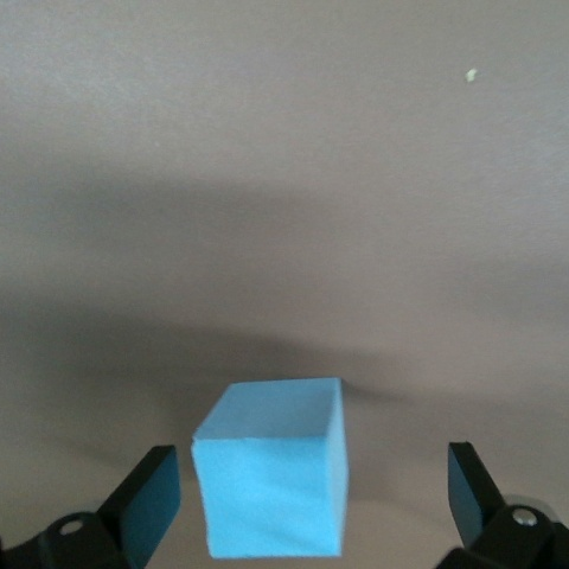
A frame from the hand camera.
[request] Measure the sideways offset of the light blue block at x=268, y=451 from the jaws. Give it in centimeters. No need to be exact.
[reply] The horizontal offset in the image from the tool tip to the light blue block at x=268, y=451 is 2 centimeters to the left.
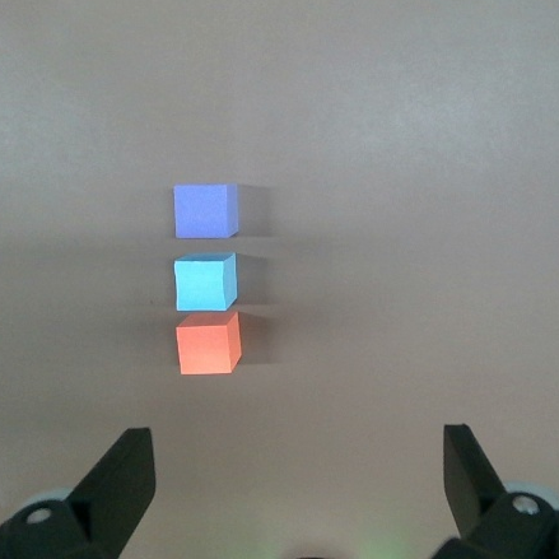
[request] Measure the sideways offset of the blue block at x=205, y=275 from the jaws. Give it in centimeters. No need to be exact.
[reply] The horizontal offset in the image from the tool tip to the blue block at x=205, y=275 is 13 centimeters to the left.
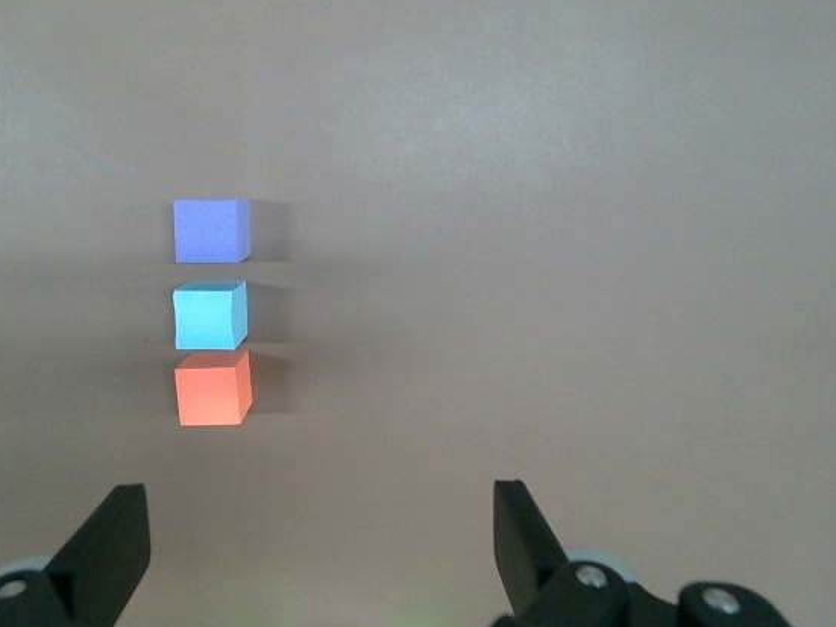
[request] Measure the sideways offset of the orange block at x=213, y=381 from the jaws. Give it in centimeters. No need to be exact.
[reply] The horizontal offset in the image from the tool tip to the orange block at x=213, y=381 is 13 centimeters to the left.
